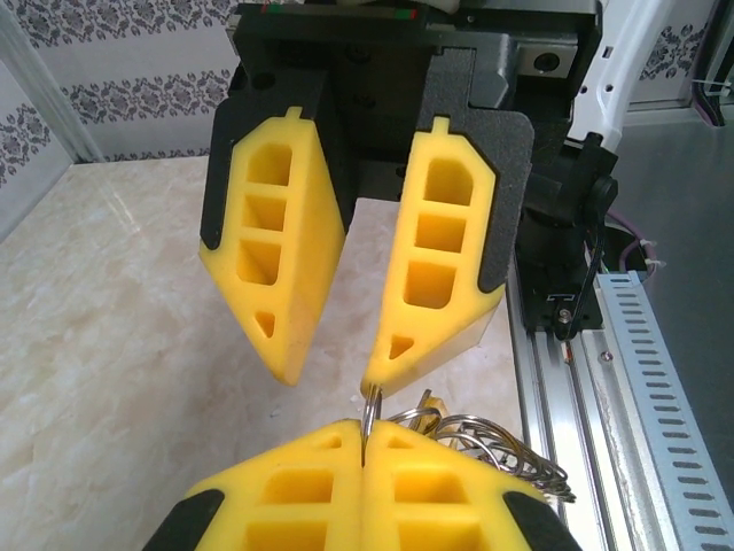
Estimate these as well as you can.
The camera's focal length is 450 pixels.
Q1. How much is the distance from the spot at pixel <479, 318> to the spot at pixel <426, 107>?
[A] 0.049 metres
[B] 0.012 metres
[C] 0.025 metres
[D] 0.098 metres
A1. A

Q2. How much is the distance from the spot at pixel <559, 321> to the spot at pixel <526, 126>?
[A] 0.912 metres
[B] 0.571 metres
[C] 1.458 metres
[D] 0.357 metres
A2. D

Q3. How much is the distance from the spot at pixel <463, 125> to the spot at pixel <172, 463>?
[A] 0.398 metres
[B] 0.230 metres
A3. A

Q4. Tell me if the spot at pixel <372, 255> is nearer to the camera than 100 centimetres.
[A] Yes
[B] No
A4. A

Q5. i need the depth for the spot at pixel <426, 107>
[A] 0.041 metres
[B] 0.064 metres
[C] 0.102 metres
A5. C

